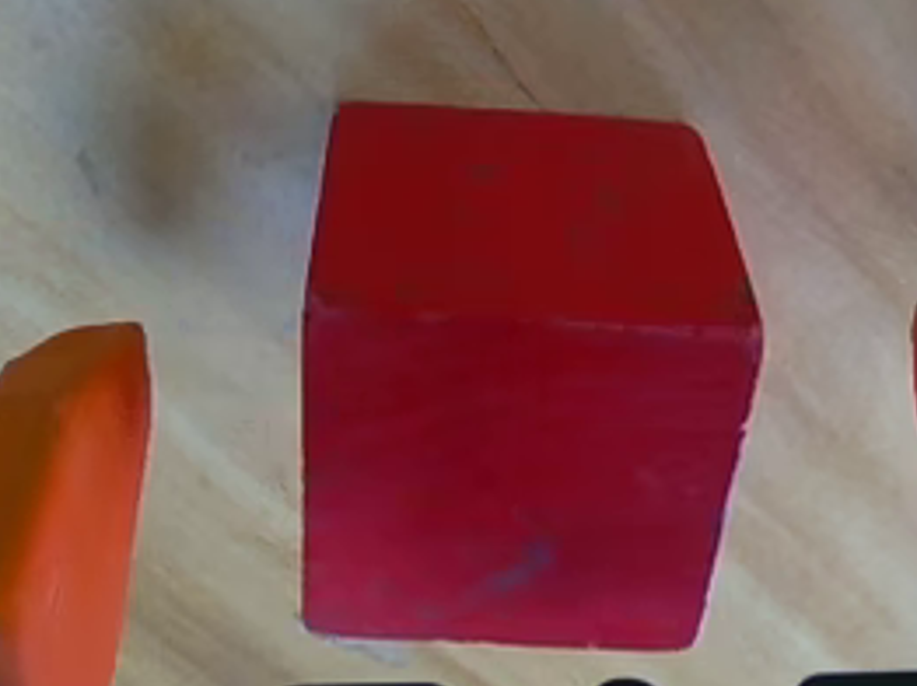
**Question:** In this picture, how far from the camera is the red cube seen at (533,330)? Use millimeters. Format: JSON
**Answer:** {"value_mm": 117}

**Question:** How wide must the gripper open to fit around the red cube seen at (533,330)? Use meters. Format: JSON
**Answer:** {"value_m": 0.039}

